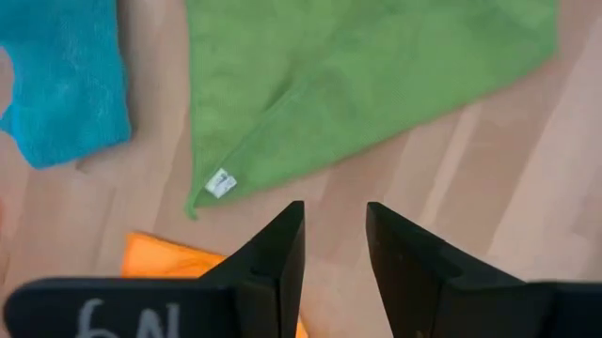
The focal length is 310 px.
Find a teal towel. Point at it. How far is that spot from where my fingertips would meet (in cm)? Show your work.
Where the fingertips would meet: pixel (331, 221), depth ≈ 10.9 cm
Teal towel: pixel (63, 120), depth ≈ 24.9 cm
Forward = object depth - fingertip depth = 24.9 - 10.9 = 14.0 cm
Right of the fingertips ≈ -20.7 cm
Down from the fingertips ≈ -5.9 cm
Total distance = √(forward² + right² + down²) = √(14.0² + (-20.7)² + (-5.9)²) = 25.7 cm
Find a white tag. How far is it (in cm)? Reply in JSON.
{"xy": [222, 182], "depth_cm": 26.8}
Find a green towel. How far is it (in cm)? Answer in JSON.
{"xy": [323, 74], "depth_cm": 24.6}
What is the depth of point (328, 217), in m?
0.26
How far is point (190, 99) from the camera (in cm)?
26.8
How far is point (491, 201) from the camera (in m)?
0.24
